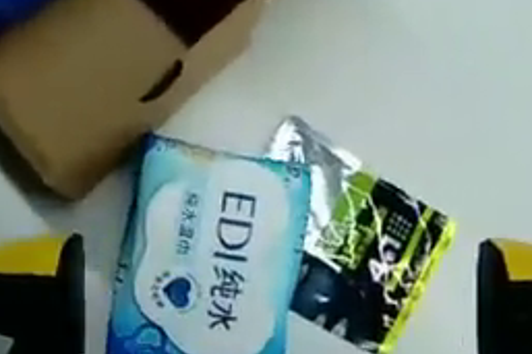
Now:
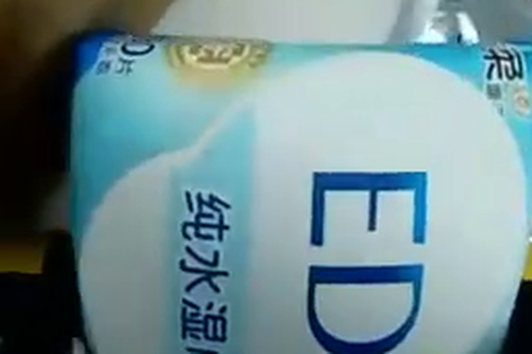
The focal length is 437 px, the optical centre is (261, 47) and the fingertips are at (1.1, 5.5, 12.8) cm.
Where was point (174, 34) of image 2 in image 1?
[177, 137]
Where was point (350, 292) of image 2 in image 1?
[231, 227]
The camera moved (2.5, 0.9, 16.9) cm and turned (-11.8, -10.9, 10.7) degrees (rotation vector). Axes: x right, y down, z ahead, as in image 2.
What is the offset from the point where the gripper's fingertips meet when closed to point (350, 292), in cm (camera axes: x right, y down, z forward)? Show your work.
In image 1: (231, 227)
Lens distortion: noticeable, but triangulation still works here
Corrected for the turn = (231, 227) rotated by (11.8, 10.9, -10.7) degrees = (338, 125)
Parallax in y = 125 − 292 = -167 px
Pixels from centre = 125 − 47 = 78 px
Depth = (focal length × move down − pixels from centre × move ahead) ÷ parallax = (437 × 0.9 − 78 × 16.9) ÷ (-167) = (393.3 − 1318.2) ÷ (-167) = -924.9 ÷ (-167) = 5.5 cm
Right of the camera ≈ 1.3 cm
Down from the camera ≈ 3.6 cm
From the fingertips = (right, down, depth) − fingertips = (1.3, 3.6, 5.5) − (1.1, 5.5, 12.8) = (0.2, -1.9, -7.3) cm
If I closed now, would that point be between the fingertips? no
